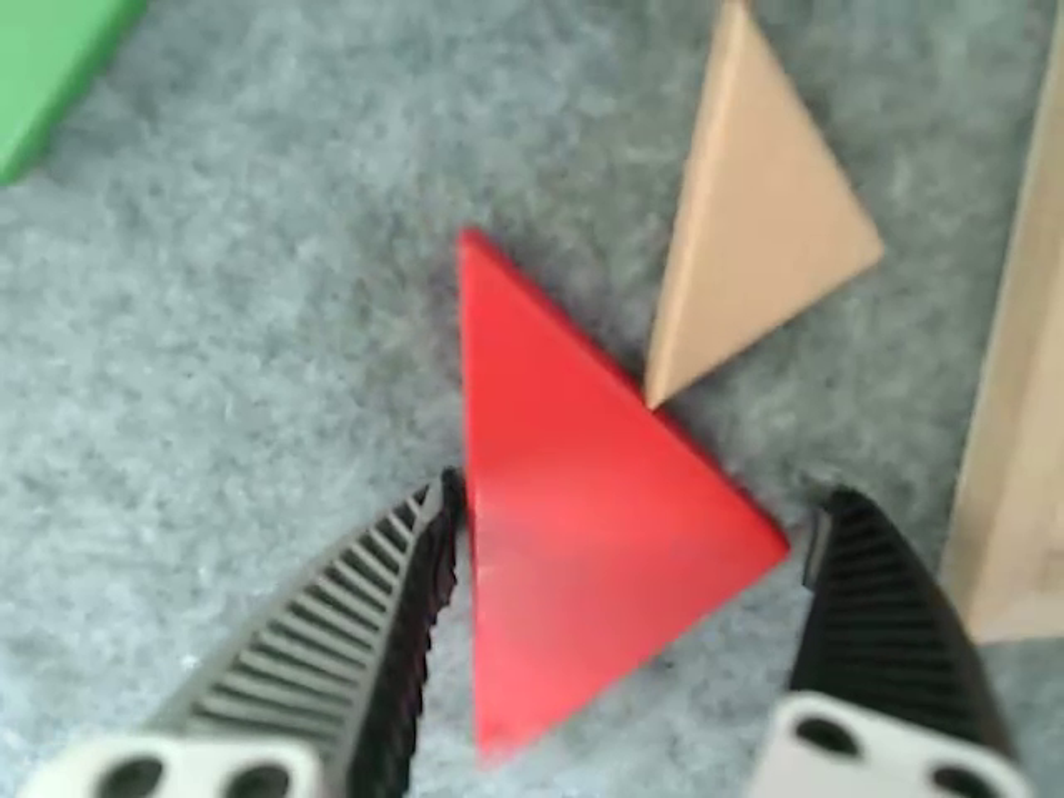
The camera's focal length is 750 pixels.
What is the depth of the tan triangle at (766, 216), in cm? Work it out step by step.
Actual size ≈ 2.4 cm
Endpoints: (678, 199), (880, 240)
Apparent size = √((880 − 678)² + (240 − 199)²) = 206 px
Distance = focal length × actual size / apparent size = 750 × 2.4 / 206 = 8.7 cm
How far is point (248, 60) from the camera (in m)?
0.084
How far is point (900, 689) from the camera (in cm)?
7.8
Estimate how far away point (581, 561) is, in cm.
11.4
